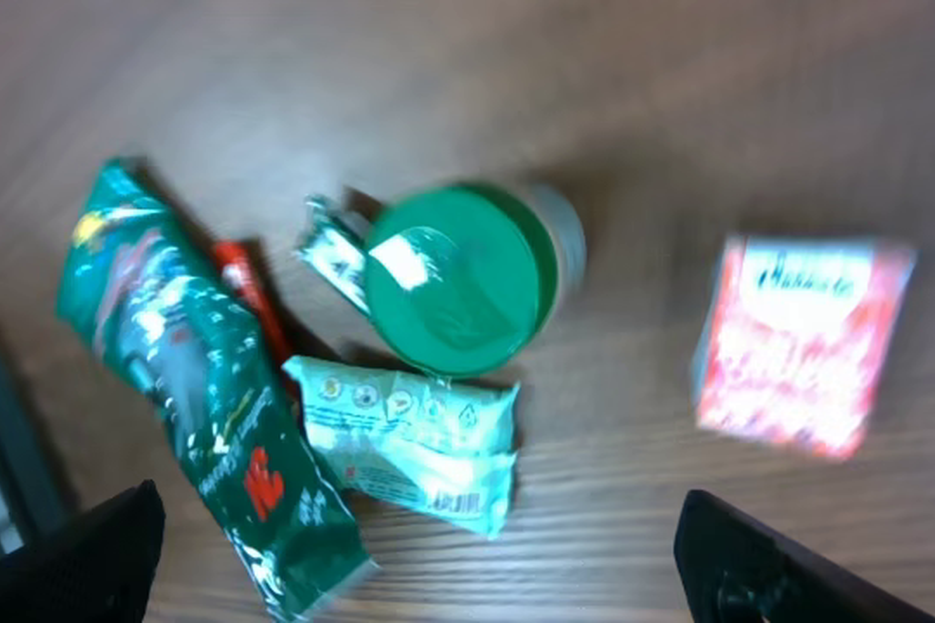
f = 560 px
Query: To center the gripper's aim on the green-lidded jar, which vertical direction in the camera picture? Tell me briefly.
Result: Go up.
Query: find the forward offset of the green-lidded jar from the fingertips along the gripper's axis
Tell me briefly.
Result: Close to 10.3 cm.
Query: In which lateral direction, left or right, does the green-lidded jar sit relative to the gripper? Tell me briefly.
Result: I'd say right.
